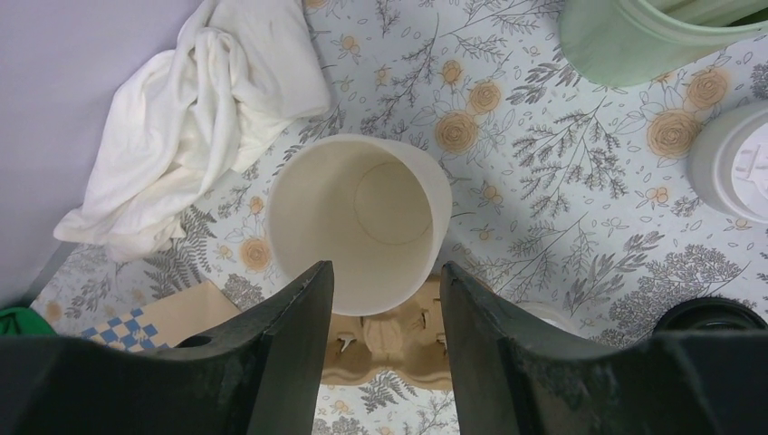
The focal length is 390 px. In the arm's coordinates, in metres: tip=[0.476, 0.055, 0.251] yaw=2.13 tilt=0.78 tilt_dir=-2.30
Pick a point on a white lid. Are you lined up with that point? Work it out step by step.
White lid: at (750, 162)
Where the gripper would land, going straight down: (454, 207)
Error right in the image: about 0.213 m
Error up in the image: about 0.041 m
Image right, in the arm's axes = (cos(yaw), sin(yaw)) = (cos(2.13), sin(2.13)) = (-0.531, 0.848)
Image up, in the arm's axes = (-sin(yaw), cos(yaw)) = (-0.848, -0.531)
Move = error right * image right + error up * image up = 0.213 * (-0.531, 0.848) + 0.041 * (-0.848, -0.531) = (-0.148, 0.159) m
Goal = tip + move = (0.476, 0.055) + (-0.148, 0.159) = (0.328, 0.214) m
Distance to move = sqrt((-0.148)^2 + 0.159^2) = 0.217 m
Lined up (within 0.02 m)? 0.217 >= 0.02, so no
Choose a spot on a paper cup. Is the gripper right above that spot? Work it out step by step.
Paper cup: at (360, 203)
Where the gripper would land, going straight down: (454, 207)
Error right in the image: about -0.061 m
Error up in the image: about 0.011 m
Image right, in the arm's axes = (cos(yaw), sin(yaw)) = (cos(2.13), sin(2.13)) = (-0.531, 0.848)
Image up, in the arm's axes = (-sin(yaw), cos(yaw)) = (-0.848, -0.531)
Move = error right * image right + error up * image up = -0.061 * (-0.531, 0.848) + 0.011 * (-0.848, -0.531) = (0.023, -0.058) m
Goal = tip + move = (0.476, 0.055) + (0.023, -0.058) = (0.499, -0.003) m
Distance to move = sqrt(0.023^2 + (-0.058)^2) = 0.062 m
Lined up (within 0.02 m)? 0.062 >= 0.02, so no
